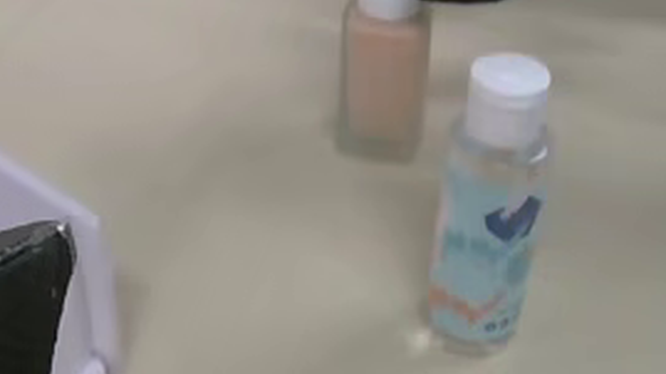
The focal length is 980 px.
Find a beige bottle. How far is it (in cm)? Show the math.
Location: (384, 26)
Edge pixels: (346, 22), (430, 27)
Apparent span = √((430 − 346)² + (27 − 22)²) = 84 px
Actual span ≈ 3.3 cm
Depth = focal length × actual span / apparent span = 980 × 3.3 / 84 = 38.5 cm
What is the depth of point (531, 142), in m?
0.284
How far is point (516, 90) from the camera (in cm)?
28.0
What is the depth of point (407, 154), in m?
0.416
